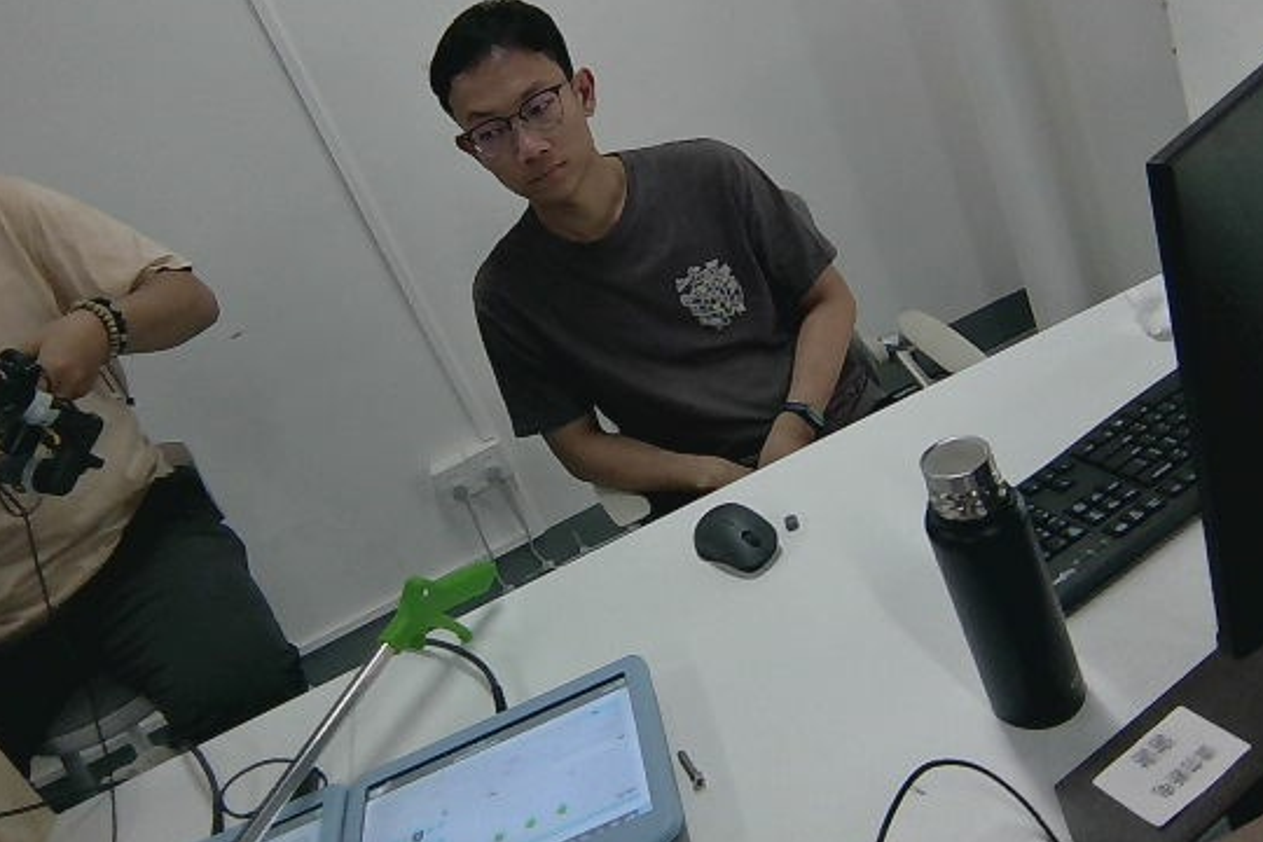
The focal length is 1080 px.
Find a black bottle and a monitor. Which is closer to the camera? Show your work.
Black bottle: pixel (978, 527), depth ≈ 72.5 cm
Monitor: pixel (1259, 188), depth ≈ 52.1 cm
Comparison: 52.1 < 72.5
Closer to the camera: monitor
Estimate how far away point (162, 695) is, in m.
1.288
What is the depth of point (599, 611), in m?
1.125
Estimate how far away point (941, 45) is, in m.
2.433
